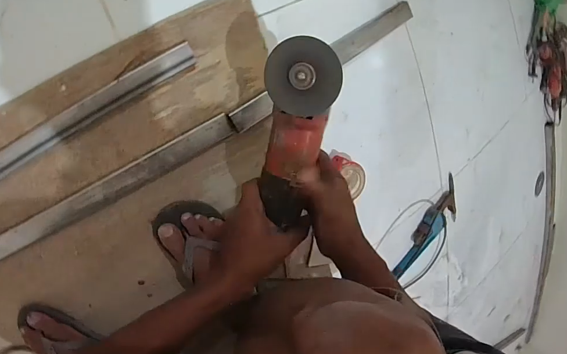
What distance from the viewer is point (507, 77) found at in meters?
0.85

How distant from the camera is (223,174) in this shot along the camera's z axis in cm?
54.2

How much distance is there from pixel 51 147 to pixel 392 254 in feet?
2.33

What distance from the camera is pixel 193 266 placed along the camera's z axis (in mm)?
511

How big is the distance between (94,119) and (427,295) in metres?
0.92

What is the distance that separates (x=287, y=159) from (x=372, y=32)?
1.090 feet

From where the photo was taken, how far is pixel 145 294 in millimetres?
547

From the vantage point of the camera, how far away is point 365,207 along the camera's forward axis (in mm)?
696

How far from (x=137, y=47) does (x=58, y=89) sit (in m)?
0.12

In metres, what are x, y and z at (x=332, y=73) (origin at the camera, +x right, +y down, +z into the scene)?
(0.055, -0.107, 0.370)

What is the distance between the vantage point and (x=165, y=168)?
0.49 meters

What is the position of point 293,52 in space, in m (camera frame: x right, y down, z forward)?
(0.013, -0.131, 0.367)

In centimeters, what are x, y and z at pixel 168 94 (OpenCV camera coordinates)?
(-15.7, -11.3, 46.4)

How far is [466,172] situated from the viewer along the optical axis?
2.740 feet

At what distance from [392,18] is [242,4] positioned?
0.31 meters

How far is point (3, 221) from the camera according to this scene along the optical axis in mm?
400

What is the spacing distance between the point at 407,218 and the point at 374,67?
1.130 feet

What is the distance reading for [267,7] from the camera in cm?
50.3
